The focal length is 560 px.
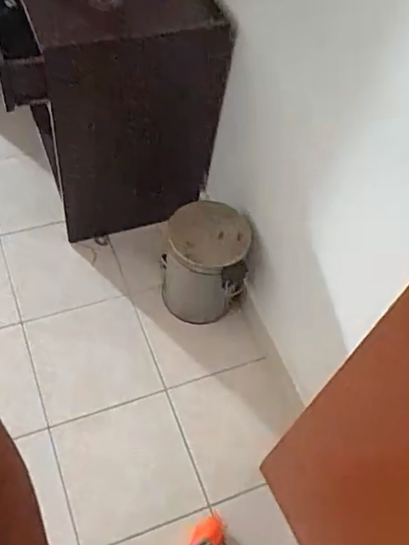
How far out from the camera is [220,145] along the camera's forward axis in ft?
4.07

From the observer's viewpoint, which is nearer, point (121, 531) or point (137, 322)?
point (121, 531)

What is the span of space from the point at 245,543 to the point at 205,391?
1.216ft

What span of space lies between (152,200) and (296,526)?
85.5 cm

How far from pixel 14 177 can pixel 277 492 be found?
1.19 m

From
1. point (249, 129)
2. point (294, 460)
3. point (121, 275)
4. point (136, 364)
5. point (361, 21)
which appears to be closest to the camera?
point (361, 21)

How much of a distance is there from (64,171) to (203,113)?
1.739 feet

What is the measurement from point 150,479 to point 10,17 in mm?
1121

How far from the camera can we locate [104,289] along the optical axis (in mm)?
1600

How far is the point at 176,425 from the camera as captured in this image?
1391mm

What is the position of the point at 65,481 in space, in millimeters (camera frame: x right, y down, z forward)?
(-316, 476, 1273)

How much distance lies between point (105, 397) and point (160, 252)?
0.44m

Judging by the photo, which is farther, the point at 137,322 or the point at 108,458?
the point at 137,322

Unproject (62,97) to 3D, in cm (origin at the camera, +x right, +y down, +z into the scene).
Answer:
(-31.6, -39.0, 125.7)

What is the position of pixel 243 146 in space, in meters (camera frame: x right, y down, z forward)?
(0.082, -0.263, 1.181)

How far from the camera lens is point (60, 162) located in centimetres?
150.4

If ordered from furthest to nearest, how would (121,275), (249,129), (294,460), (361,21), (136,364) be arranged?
(121,275) > (136,364) > (294,460) > (249,129) > (361,21)

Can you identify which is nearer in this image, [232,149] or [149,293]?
[232,149]

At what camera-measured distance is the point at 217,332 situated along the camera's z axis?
153.3 centimetres

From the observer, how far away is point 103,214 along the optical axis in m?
1.57

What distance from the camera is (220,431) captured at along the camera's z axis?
1.38m

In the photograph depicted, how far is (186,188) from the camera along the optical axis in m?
1.38

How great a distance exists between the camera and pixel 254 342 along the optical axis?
4.869 ft
